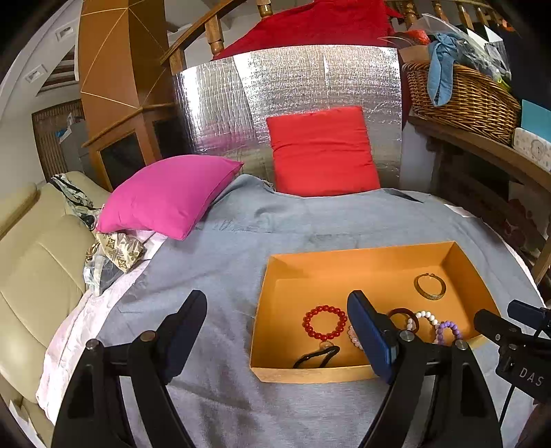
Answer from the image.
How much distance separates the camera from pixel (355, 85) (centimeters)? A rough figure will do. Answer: About 68 centimeters.
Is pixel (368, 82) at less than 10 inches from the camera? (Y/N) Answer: N.
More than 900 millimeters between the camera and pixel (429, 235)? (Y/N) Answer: N.
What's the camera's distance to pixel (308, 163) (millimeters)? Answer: About 744 millimeters.
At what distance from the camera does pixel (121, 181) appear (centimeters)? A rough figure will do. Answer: About 81 centimeters.
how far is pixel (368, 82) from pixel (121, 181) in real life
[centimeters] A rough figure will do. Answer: About 122 centimeters.
